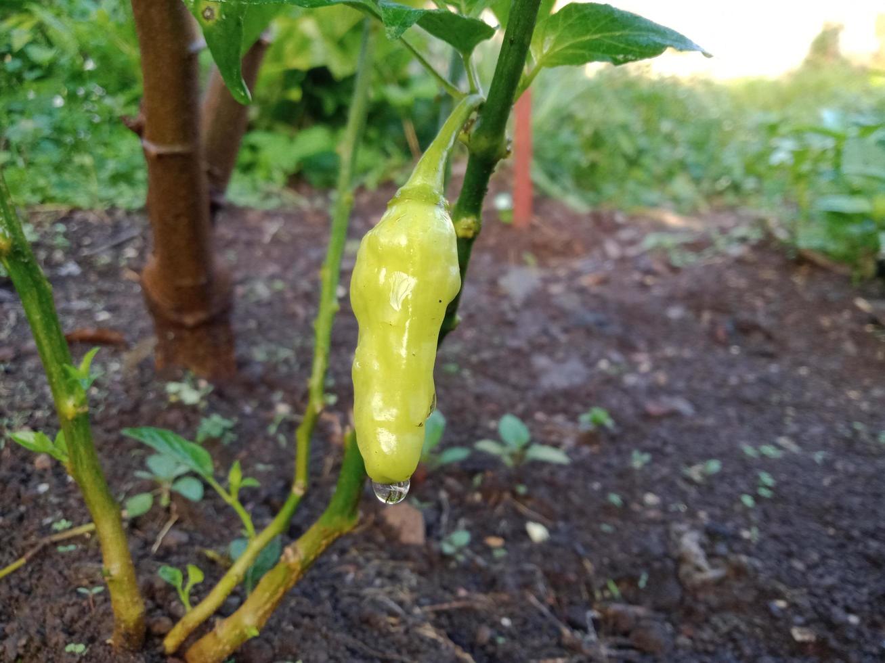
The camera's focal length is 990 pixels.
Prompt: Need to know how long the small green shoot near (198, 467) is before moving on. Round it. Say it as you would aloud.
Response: Four centimetres.

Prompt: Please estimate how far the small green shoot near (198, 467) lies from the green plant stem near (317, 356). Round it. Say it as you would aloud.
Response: Six centimetres.

